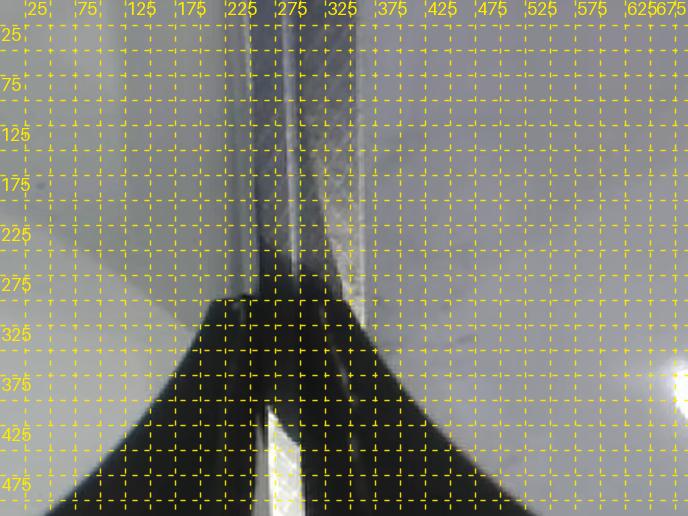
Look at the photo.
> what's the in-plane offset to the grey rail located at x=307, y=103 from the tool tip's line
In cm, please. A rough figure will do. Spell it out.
right by zero centimetres, then up by four centimetres
